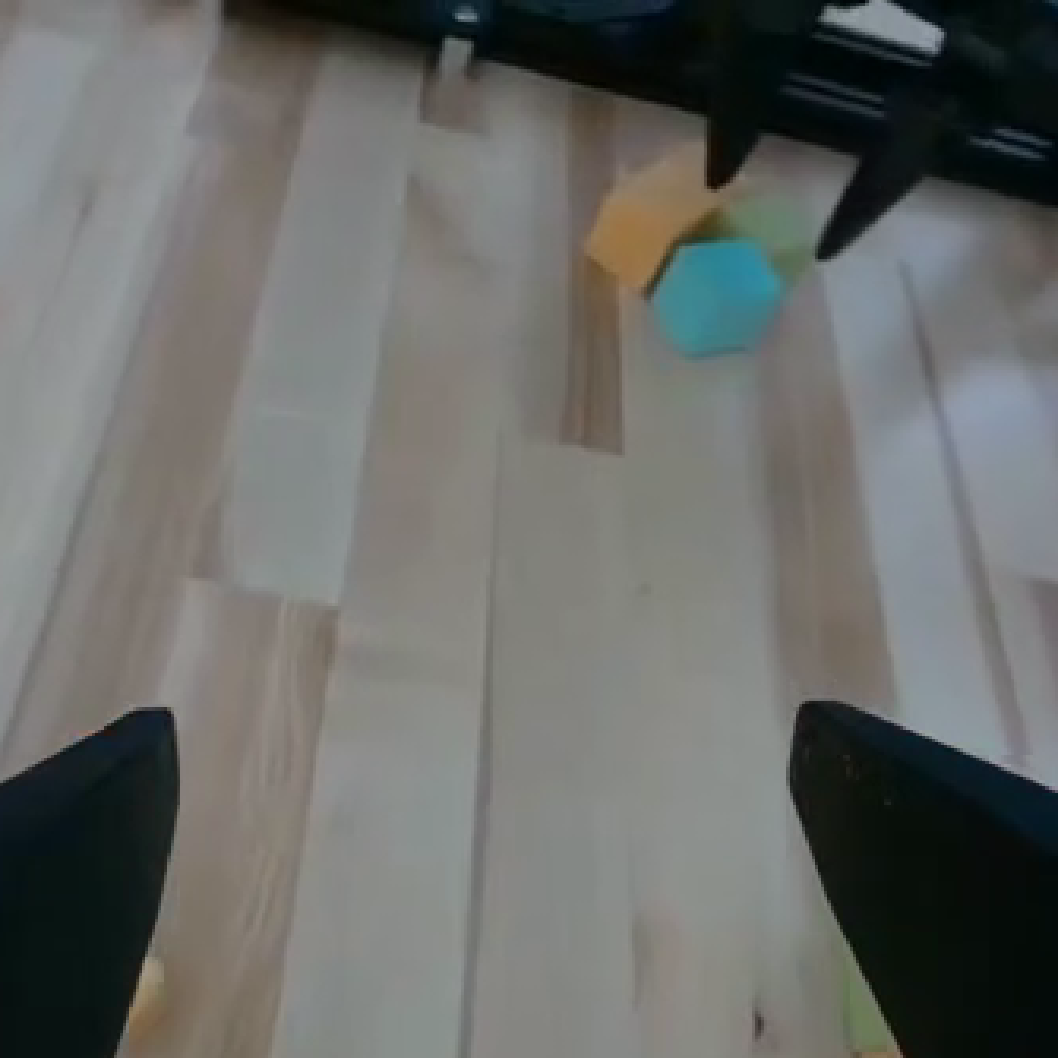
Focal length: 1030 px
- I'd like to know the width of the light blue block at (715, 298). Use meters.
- 0.046 meters.
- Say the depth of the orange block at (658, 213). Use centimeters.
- 37.7 centimeters.
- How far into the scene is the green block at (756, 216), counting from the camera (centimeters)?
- 39.5 centimeters.
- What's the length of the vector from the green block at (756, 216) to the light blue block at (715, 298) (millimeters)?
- 58 millimeters.
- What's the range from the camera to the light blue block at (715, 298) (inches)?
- 14.3 inches.
